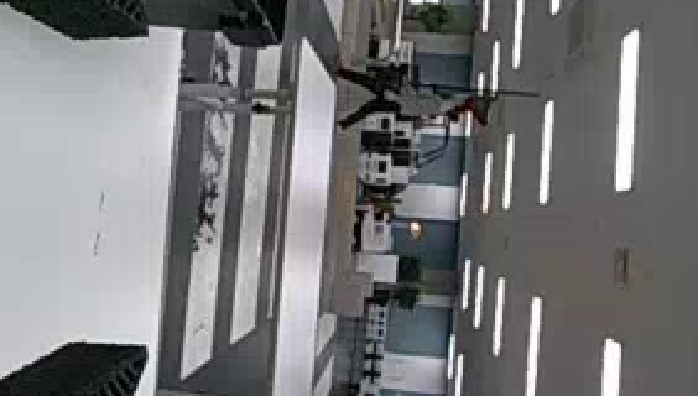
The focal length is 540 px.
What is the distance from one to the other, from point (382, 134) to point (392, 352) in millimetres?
6222

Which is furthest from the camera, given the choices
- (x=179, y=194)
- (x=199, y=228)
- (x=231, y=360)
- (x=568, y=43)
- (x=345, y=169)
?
(x=345, y=169)

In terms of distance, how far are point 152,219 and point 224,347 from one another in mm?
2804

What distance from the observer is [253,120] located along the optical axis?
343.3cm

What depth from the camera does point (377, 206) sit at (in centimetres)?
1027.2

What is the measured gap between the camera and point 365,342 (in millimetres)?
13534

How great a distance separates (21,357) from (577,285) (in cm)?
541.7

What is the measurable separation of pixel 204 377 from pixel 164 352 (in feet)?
1.90

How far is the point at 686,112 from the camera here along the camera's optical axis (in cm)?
337.6

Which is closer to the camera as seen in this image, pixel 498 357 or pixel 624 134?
pixel 624 134

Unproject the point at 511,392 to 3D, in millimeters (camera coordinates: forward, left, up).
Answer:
(7634, -2294, -2759)

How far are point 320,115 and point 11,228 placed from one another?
126.1 centimetres

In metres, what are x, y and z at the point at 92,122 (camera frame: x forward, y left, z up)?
(0.460, 0.221, 0.065)

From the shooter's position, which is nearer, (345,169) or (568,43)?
(568,43)

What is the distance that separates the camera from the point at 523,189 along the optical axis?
8001 millimetres

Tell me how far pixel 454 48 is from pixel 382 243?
16.182ft

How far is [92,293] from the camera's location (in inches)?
18.98

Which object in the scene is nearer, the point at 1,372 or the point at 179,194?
the point at 1,372

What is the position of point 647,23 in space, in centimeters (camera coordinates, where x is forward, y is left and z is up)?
(408.6, -228.8, 134.3)

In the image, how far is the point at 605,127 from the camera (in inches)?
190.33

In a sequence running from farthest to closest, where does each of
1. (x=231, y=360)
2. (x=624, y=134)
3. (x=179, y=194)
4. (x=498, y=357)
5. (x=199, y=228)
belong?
(x=498, y=357)
(x=624, y=134)
(x=231, y=360)
(x=199, y=228)
(x=179, y=194)

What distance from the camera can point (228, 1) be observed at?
403 mm

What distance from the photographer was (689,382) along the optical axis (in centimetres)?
308.1
